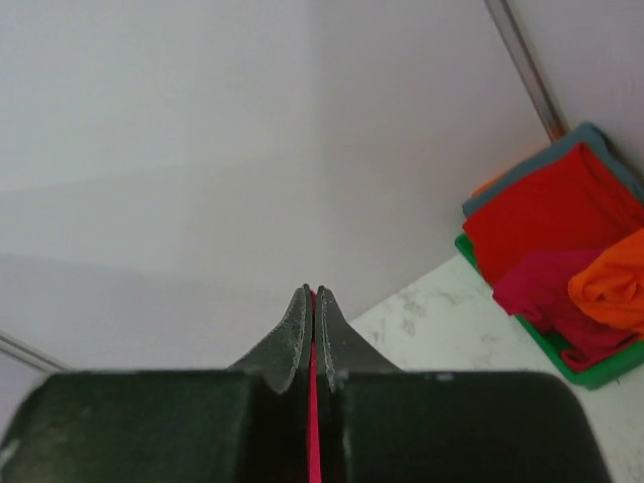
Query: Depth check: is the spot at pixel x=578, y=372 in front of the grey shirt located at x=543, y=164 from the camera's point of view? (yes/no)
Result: Yes
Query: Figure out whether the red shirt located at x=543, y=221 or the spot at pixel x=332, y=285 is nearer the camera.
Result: The red shirt located at x=543, y=221
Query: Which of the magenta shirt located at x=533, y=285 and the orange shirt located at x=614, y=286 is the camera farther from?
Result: The magenta shirt
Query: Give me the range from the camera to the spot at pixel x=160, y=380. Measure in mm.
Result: 34mm
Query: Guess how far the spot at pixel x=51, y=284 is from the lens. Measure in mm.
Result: 830mm
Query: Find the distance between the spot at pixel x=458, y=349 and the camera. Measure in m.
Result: 0.701m
